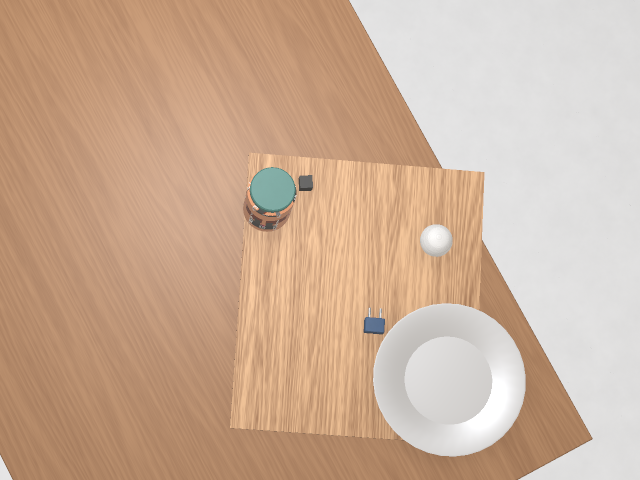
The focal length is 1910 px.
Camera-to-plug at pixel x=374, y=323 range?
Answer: 3.28 m
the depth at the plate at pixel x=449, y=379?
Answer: 3.29 m
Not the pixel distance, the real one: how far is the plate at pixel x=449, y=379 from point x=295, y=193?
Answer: 0.42 m
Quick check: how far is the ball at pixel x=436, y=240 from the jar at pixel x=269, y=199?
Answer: 0.31 m
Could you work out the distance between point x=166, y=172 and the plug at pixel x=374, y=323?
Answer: 0.45 m
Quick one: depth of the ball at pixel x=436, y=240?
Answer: 3.29 m
